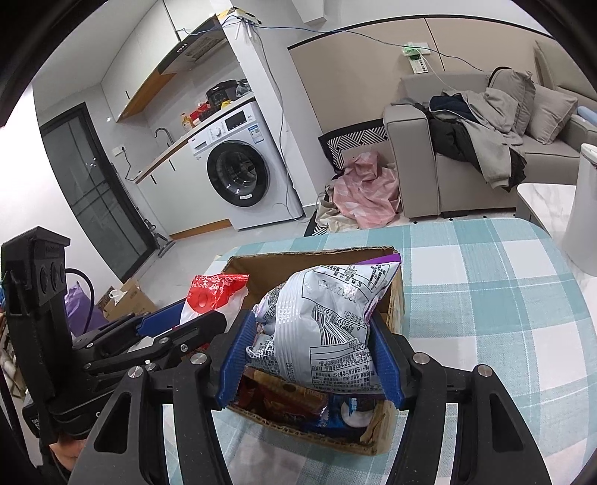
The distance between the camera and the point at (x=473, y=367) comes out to 0.181 metres.
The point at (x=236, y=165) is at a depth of 1.703 metres.
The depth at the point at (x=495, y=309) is 0.214 metres.
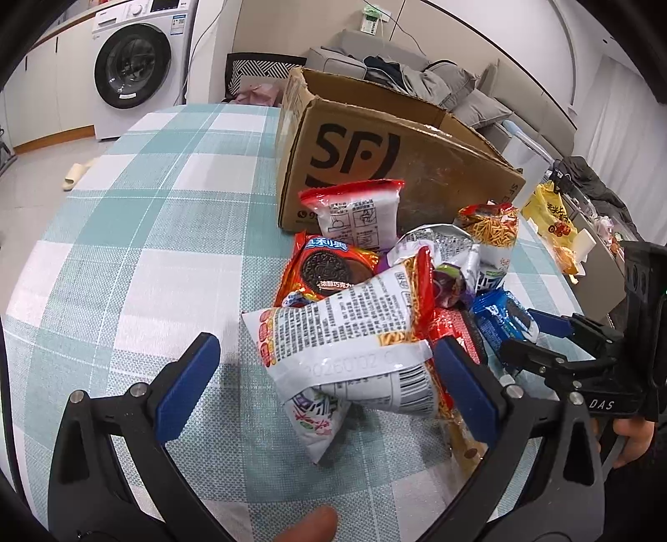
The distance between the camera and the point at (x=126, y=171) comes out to 0.243 metres.
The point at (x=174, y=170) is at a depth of 0.266 metres.
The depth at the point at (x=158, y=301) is 0.162 metres.
